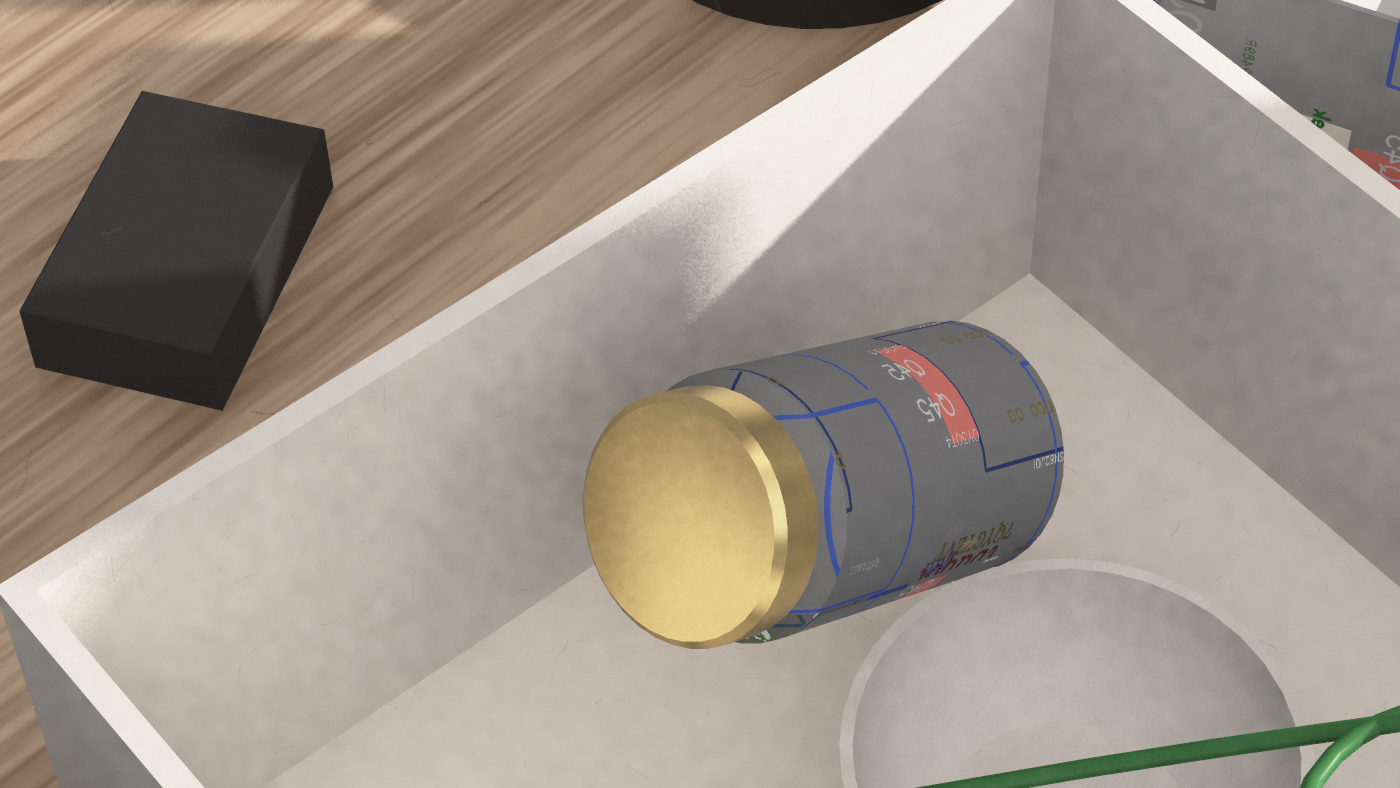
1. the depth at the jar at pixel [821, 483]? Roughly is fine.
The jar at pixel [821, 483] sits about 70 cm away.
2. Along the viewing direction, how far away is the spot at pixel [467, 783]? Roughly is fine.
It's roughly 78 cm from the lens.
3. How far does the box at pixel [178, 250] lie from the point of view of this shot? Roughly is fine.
Looks like 86 cm.
